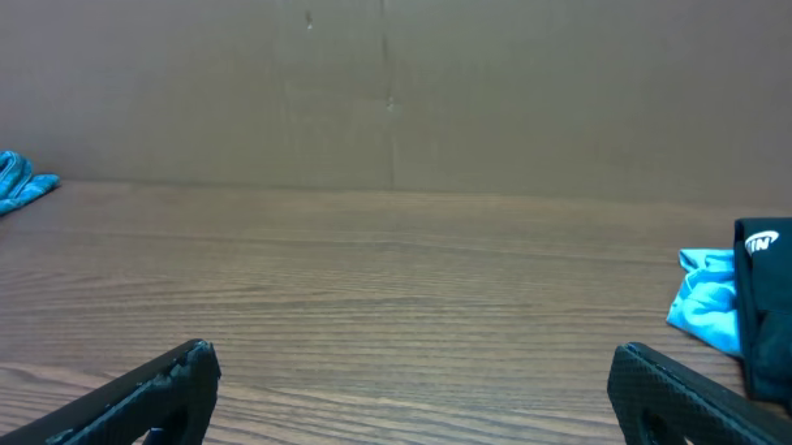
To reach the white logo, the hand has to go right.
The estimated depth of the white logo from the camera is 13.8 in.
